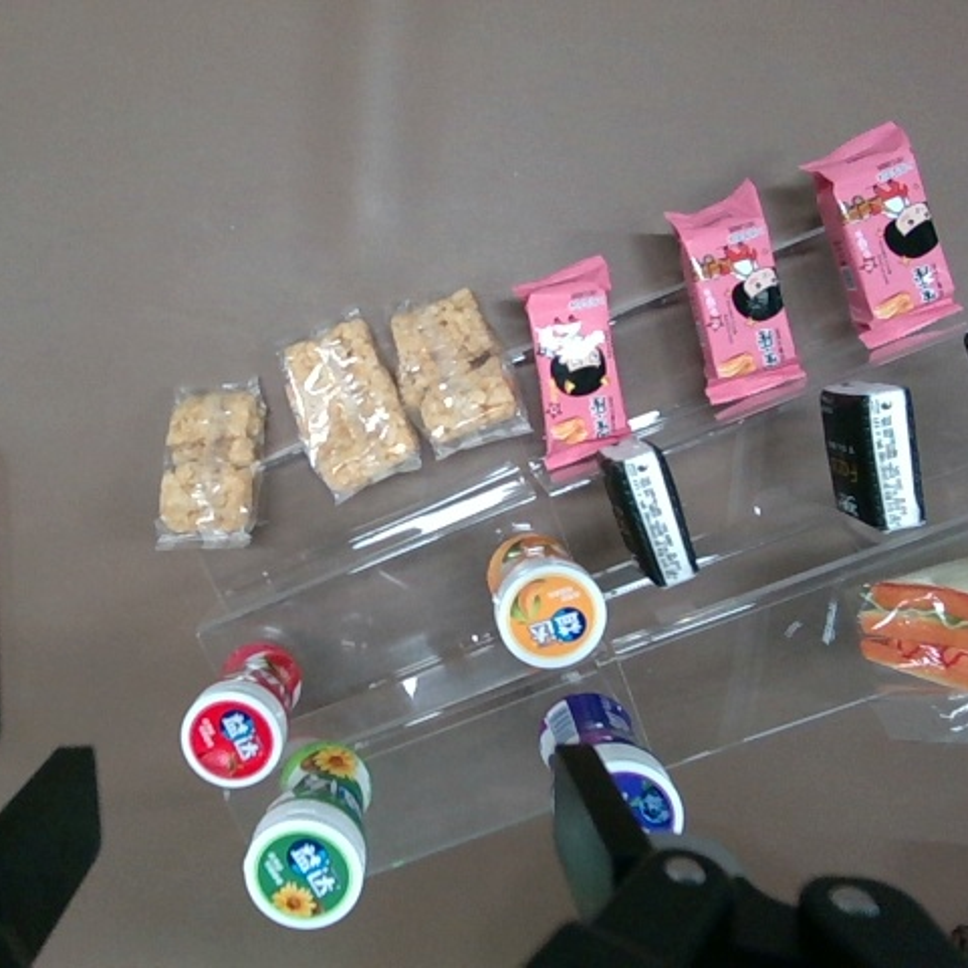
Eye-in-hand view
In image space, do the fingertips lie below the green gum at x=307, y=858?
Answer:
no
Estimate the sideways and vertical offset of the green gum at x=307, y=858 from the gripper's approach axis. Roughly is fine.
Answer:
left 3 centimeters, then down 14 centimeters
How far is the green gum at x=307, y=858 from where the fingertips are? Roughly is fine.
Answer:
23 centimeters
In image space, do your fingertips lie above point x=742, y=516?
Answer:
no
